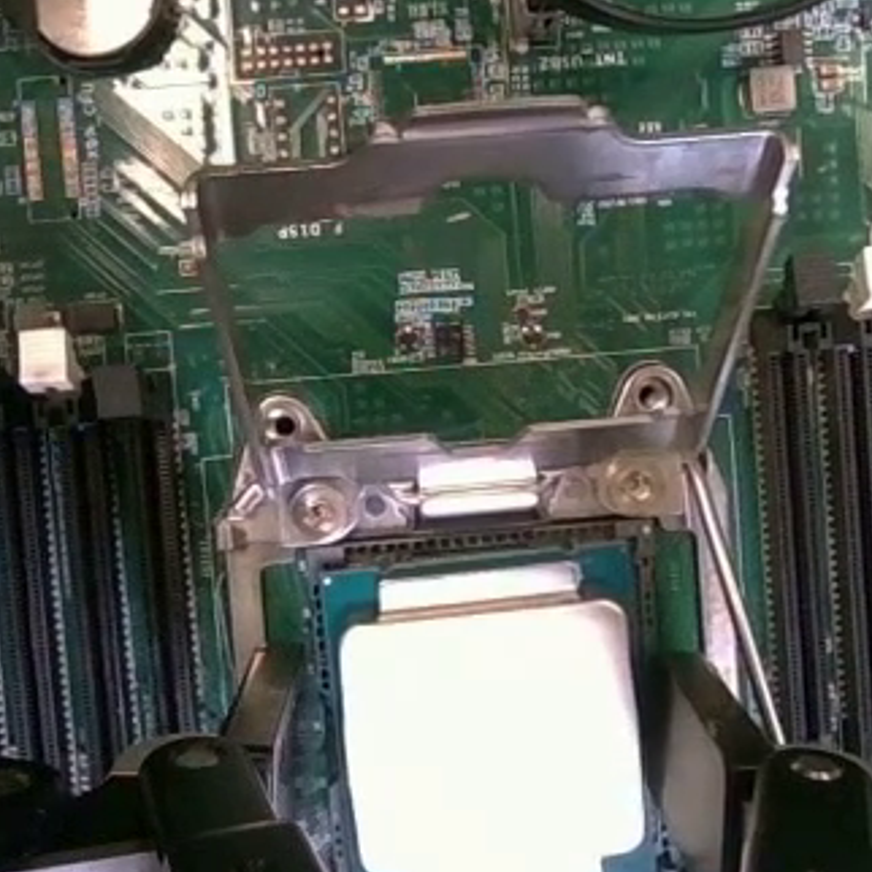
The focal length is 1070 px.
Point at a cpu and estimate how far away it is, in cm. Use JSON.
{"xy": [488, 773], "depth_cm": 15.6}
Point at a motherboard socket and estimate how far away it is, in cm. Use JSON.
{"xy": [450, 469], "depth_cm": 15.8}
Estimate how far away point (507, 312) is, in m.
0.16
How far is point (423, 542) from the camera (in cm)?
15.8
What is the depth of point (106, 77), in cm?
16.1
